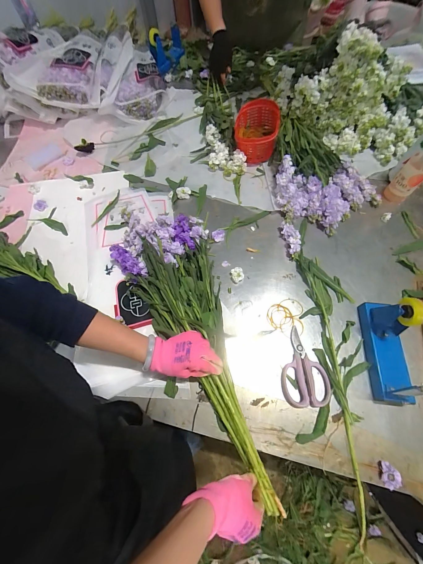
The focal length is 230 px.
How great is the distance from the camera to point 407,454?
16.49 inches

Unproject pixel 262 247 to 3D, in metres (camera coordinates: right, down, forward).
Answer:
(0.137, -0.093, 0.618)

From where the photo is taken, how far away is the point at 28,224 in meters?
0.67

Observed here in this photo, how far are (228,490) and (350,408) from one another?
28.1cm

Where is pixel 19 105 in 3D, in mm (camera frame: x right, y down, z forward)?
(-671, -615, 805)

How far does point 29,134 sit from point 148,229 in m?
0.69

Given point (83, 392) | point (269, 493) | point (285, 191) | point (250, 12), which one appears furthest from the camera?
point (250, 12)

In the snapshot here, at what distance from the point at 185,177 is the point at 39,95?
557 millimetres

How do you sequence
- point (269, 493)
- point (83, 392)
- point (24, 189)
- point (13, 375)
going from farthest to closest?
point (24, 189)
point (269, 493)
point (83, 392)
point (13, 375)

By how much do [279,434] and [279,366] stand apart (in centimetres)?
12.3

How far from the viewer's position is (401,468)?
0.41 metres

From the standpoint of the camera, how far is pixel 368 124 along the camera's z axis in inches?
27.66

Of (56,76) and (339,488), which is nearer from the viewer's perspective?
(56,76)

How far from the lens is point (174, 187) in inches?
28.33

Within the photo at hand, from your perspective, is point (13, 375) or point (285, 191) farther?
point (285, 191)

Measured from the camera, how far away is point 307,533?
0.90 metres

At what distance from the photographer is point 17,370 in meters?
0.24

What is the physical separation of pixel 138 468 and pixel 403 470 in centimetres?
45.9

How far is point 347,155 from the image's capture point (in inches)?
28.73

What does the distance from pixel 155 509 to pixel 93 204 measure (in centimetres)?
73.1

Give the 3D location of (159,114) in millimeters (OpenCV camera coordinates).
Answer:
(-190, -610, 839)

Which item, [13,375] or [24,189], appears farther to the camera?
[24,189]

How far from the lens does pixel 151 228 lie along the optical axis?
586mm
